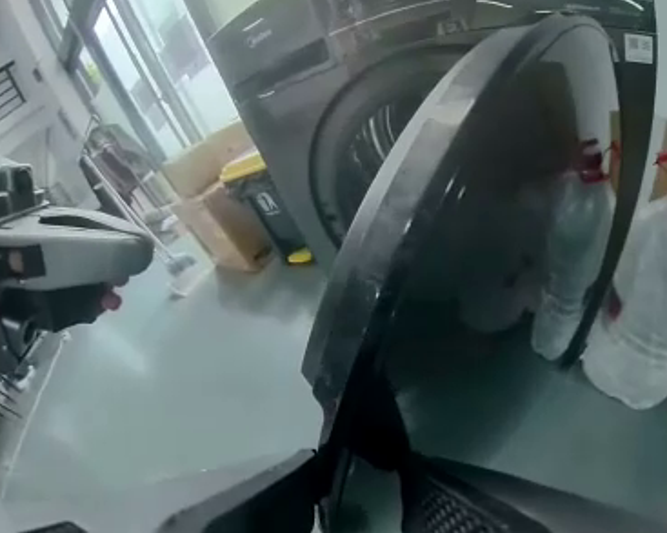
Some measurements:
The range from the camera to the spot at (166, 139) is 256.7 cm.
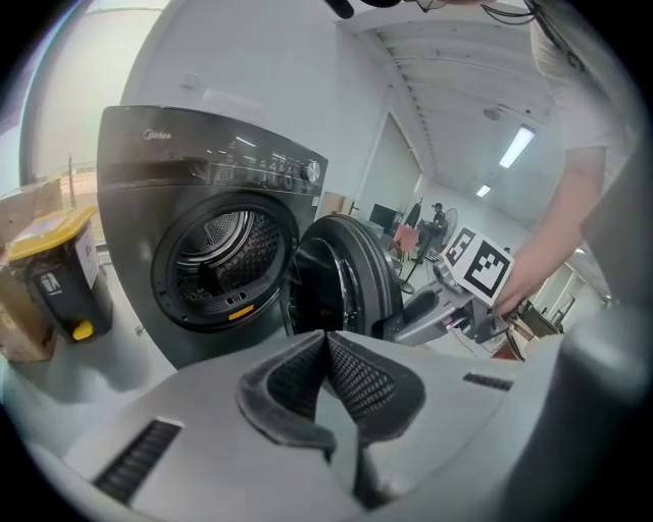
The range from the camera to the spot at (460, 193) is 430.9 cm.
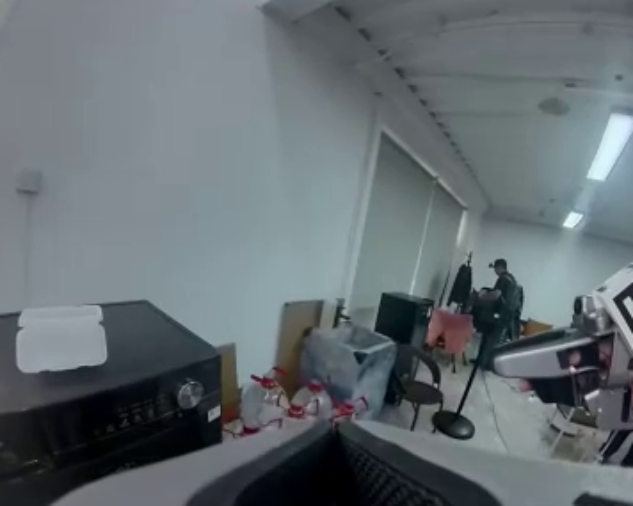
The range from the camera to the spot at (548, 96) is 164.0 cm.
